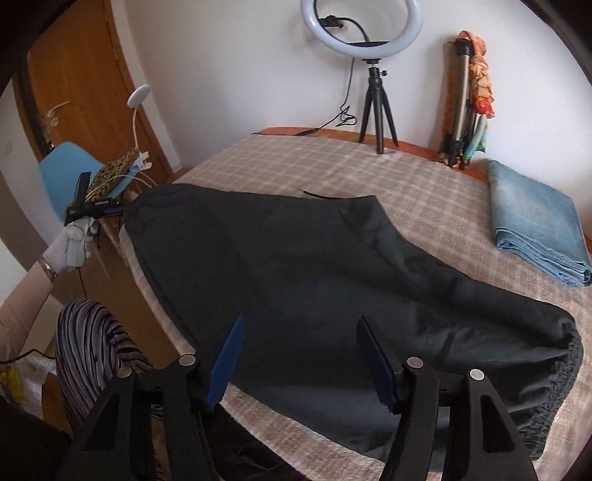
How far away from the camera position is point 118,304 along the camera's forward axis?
0.839 meters

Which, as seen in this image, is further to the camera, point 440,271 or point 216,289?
point 216,289

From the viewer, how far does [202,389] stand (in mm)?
62

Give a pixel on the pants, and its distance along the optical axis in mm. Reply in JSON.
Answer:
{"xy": [314, 273], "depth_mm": 272}

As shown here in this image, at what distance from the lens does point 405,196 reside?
0.349 meters

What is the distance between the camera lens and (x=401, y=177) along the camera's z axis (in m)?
0.388

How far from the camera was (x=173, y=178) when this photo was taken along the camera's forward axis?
1574 millimetres

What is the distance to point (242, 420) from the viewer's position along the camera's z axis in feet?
0.619

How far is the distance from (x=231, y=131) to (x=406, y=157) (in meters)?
0.880

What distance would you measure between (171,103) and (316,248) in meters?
1.562

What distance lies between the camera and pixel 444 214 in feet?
1.011

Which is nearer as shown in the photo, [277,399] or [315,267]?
[277,399]

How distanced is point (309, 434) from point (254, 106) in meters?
0.987

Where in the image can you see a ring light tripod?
[377, 107]

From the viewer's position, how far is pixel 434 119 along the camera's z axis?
1.315 ft

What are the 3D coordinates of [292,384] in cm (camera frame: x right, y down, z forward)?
(-0.6, 12.0, 19.1)

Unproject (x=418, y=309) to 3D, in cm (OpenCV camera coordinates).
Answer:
(12.8, 5.6, 21.4)

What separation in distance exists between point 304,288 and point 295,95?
66.2 cm

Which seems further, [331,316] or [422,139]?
[422,139]
